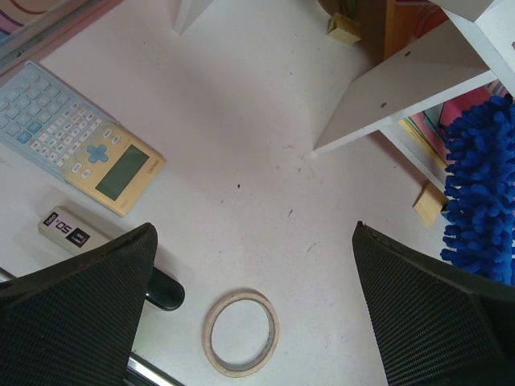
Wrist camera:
Prompt: The tape roll at (229, 370): how wide, in millimetres?
Response: 95 mm

Prompt: Checking: how far is the calculator at (51, 124) from my camera right now, in millimetres?
Response: 305 mm

Prompt: If I drew a straight line from the calculator at (51, 124) to the tape roll at (229, 370), how long would it be, in millimetres?
Response: 319 mm

